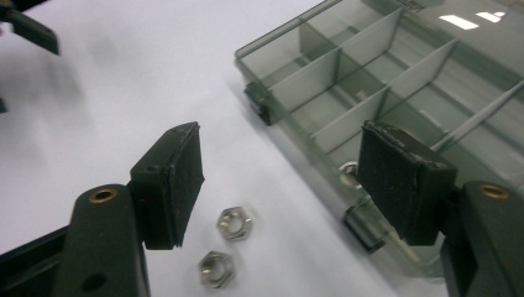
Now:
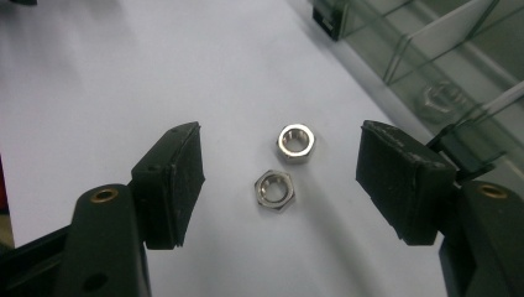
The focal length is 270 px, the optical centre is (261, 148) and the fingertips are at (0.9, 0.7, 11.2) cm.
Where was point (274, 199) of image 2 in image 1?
[215, 277]
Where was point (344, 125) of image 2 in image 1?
[278, 201]
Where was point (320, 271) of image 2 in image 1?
out of view
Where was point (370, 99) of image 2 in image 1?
[299, 177]
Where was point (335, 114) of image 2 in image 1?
[270, 192]
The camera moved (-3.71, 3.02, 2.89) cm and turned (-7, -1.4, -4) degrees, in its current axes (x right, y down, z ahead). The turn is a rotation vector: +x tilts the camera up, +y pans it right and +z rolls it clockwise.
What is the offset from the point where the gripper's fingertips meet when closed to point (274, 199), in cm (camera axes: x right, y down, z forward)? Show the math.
In image 1: (215, 277)
Lens distortion: small
With the camera's turn undone = (215, 277) rotated by (7, 1.4, 4) degrees = (216, 235)
Parallax in x = 216 − 274 = -58 px
Pixels from centre = 216 − 261 = -45 px
Depth = (focal length × move right − pixels from centre × move ahead) / parallax = (270 × (-3.71) − (-45) × 2.89) / (-58) = (-1001.7 − (-130.05)) / (-58) = -871.65 / (-58) = 15.0 cm
Right of the camera = (x − centre x) × depth / focal length = (274 − 261) × 15.0 / 270 = 0.7 cm
Down from the camera = (y − centre y) × depth / focal length = (199 − 148) × 15.0 / 270 = 2.8 cm
From the fingertips = (right, down, depth) − fingertips = (0.7, 2.8, 15.0) − (0.9, 0.7, 11.2) = (-0.2, 2.1, 3.8) cm
If I closed now, would that point be between the fingertips? no
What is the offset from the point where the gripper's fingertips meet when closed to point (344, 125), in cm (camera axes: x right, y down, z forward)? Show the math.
In image 1: (278, 201)
Lens distortion: small
With the camera's turn undone = (278, 201) rotated by (7, 1.4, 4) degrees = (282, 169)
Parallax in x = 282 − 344 = -62 px
Pixels from centre = 282 − 261 = 21 px
Depth = (focal length × move right − pixels from centre × move ahead) / parallax = (270 × (-3.71) − 21 × 2.89) / (-62) = (-1001.7 − 60.69) / (-62) = -1062.39 / (-62) = 17.1 cm
Right of the camera = (x − centre x) × depth / focal length = (344 − 261) × 17.1 / 270 = 5.3 cm
Down from the camera = (y − centre y) × depth / focal length = (125 − 148) × 17.1 / 270 = -1.5 cm
From the fingertips = (right, down, depth) − fingertips = (5.3, -1.5, 17.1) − (0.9, 0.7, 11.2) = (4.4, -2.2, 5.9) cm
If I closed now, would that point be between the fingertips? no
